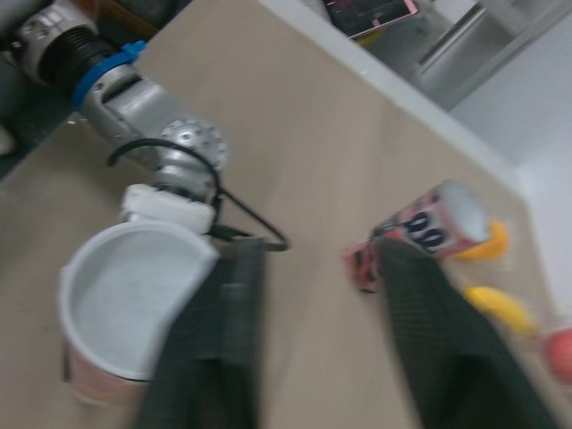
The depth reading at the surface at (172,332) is 0.06 m.
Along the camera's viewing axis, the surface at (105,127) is 0.27 m out.
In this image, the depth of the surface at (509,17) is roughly 0.96 m.
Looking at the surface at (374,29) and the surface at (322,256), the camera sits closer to the surface at (322,256).
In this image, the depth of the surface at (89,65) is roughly 0.26 m.
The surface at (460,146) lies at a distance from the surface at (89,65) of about 0.69 m.
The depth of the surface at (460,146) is 0.73 m.
